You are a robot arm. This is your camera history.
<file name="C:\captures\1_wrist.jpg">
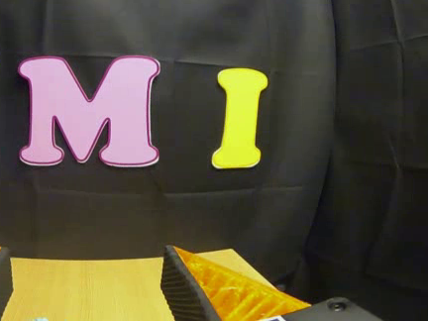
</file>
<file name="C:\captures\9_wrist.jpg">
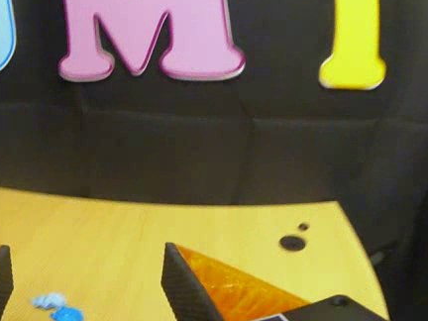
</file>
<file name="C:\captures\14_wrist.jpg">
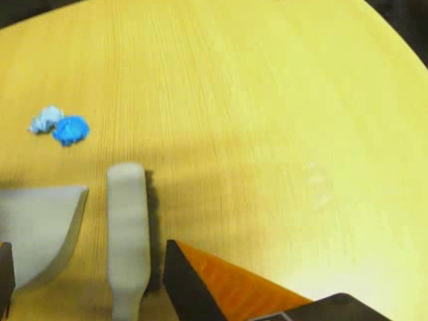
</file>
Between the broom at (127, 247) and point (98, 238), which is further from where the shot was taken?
point (98, 238)

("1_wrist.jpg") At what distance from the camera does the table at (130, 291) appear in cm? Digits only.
66.2

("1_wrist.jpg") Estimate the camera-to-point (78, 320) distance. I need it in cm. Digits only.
50.5

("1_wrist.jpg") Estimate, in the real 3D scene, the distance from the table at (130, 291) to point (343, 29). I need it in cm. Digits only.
107.1

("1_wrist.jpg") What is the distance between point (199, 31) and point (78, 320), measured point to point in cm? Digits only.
82.4

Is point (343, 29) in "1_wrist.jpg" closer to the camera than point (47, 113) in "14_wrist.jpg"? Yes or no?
no

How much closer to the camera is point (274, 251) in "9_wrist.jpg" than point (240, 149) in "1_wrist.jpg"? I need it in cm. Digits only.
34.8

